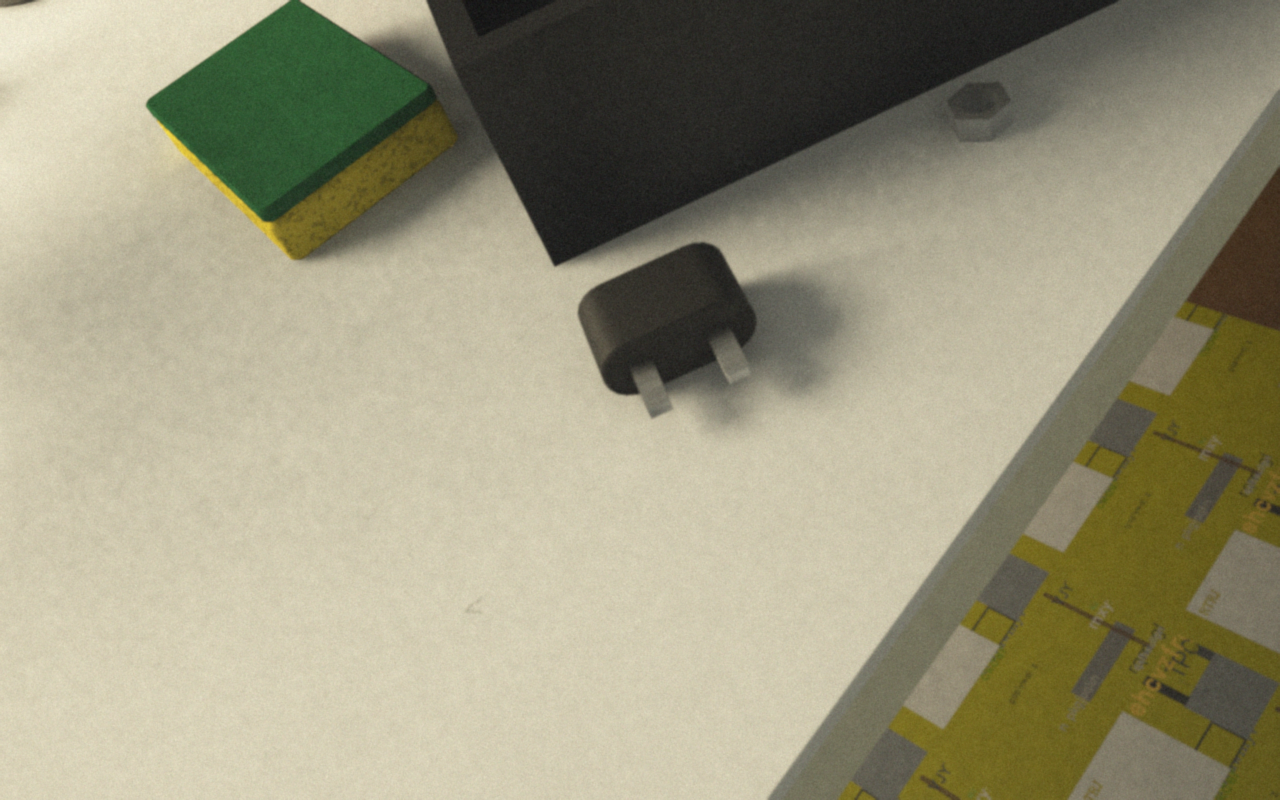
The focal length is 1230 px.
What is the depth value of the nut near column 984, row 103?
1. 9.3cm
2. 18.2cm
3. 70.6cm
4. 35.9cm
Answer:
4.
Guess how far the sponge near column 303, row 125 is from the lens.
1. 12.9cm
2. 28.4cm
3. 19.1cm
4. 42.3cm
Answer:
4.
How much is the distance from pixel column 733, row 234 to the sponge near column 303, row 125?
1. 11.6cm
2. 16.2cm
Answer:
2.
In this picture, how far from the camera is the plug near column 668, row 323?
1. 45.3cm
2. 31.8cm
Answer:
2.
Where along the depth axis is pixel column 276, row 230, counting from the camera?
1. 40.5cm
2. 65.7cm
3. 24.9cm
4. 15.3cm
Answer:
1.
